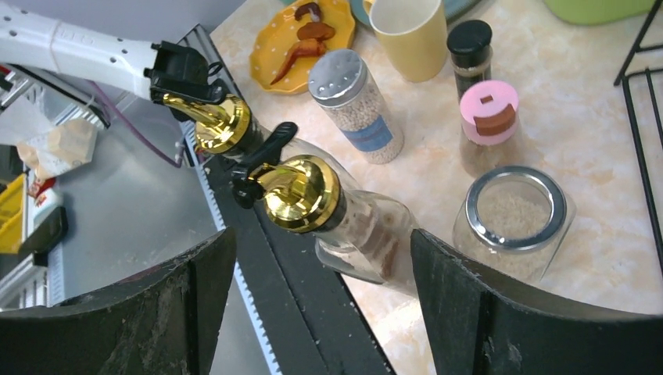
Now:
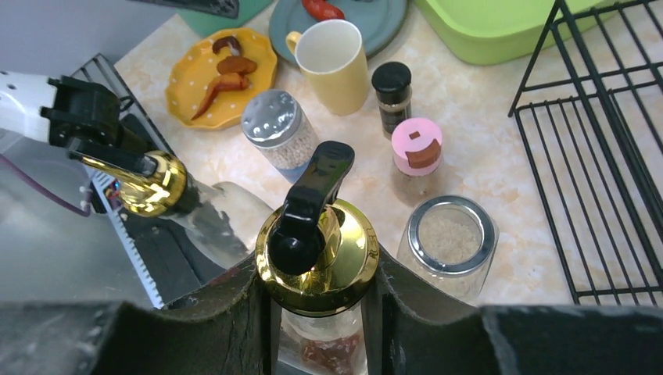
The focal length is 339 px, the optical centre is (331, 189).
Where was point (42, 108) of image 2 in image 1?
[145, 69]
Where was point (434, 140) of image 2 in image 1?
[508, 105]
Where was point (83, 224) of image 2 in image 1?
[176, 175]
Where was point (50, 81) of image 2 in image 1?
[153, 46]
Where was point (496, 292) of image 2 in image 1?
[568, 281]
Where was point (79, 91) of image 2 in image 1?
[175, 54]
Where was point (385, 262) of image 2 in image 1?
on the gripper
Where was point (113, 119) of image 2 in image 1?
[201, 79]
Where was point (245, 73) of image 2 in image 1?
[323, 38]
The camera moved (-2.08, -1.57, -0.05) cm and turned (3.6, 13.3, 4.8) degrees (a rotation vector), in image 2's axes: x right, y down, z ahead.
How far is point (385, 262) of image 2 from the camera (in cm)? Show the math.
Match in image 1: it moves with the camera, so can't triangulate
Estimated depth ≈ 10.4 cm
